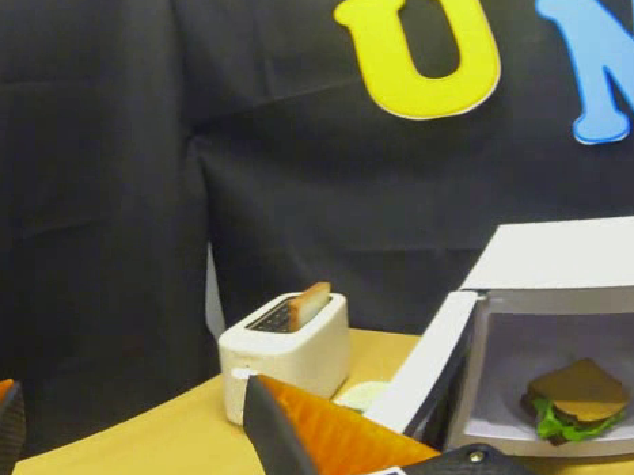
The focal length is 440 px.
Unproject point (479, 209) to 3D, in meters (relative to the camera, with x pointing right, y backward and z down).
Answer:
(0.302, -0.768, -0.050)

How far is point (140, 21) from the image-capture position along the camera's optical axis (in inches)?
34.89

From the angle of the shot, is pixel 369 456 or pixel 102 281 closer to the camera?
pixel 369 456

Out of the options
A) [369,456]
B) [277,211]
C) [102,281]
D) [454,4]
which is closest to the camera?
[369,456]

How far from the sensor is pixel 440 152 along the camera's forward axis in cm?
78.4

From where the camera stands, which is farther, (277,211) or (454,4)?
(277,211)

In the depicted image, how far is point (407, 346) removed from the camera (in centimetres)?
76.6

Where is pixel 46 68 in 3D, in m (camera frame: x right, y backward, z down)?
(-0.507, -0.698, -0.393)

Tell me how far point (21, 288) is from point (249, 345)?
48.7 cm

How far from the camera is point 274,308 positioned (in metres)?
0.596

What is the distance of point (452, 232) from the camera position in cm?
80.3

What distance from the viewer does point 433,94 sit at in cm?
76.2

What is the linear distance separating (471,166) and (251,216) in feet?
1.686

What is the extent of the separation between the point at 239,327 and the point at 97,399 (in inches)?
20.54

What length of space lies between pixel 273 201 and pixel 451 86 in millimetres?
481

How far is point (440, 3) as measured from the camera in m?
0.699

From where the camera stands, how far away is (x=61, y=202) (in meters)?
0.738

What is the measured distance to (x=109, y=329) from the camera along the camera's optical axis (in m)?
0.828

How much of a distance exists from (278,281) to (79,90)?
65.4 centimetres

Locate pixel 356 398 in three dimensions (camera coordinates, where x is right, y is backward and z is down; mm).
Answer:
(74, -604, 257)

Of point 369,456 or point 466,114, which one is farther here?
point 466,114

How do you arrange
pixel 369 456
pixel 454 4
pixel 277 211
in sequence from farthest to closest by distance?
pixel 277 211
pixel 454 4
pixel 369 456

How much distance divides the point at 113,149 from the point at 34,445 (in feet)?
2.469
